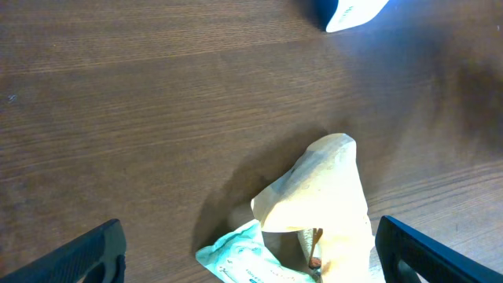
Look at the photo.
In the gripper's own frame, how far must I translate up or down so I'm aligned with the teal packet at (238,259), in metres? down: 0.150
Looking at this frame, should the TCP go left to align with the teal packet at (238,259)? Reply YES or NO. YES
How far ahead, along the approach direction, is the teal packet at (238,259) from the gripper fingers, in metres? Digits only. 0.110
